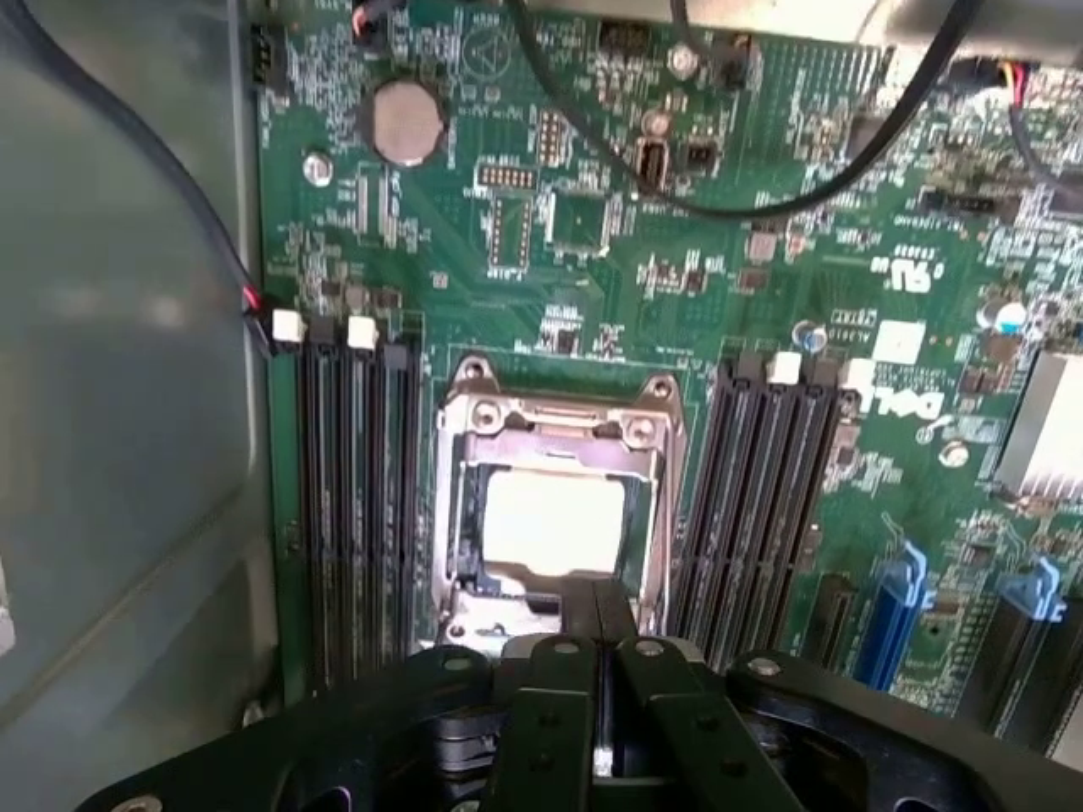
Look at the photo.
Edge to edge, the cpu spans 4.4 cm.
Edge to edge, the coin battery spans 2.0 cm.
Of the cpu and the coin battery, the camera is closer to the coin battery.
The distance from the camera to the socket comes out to 19.9 cm.
